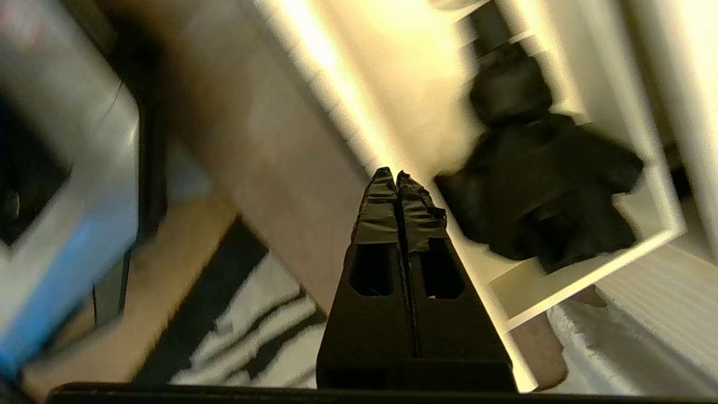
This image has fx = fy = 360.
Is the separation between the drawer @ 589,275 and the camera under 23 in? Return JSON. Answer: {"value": true}
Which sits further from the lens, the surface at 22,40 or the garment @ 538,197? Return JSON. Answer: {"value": "surface at 22,40"}
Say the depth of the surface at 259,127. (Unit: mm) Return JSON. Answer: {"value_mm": 622}
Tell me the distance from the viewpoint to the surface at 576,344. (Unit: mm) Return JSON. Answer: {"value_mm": 700}
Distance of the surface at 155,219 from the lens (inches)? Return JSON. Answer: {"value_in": 17.7}
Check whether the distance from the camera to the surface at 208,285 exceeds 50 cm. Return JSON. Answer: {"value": true}
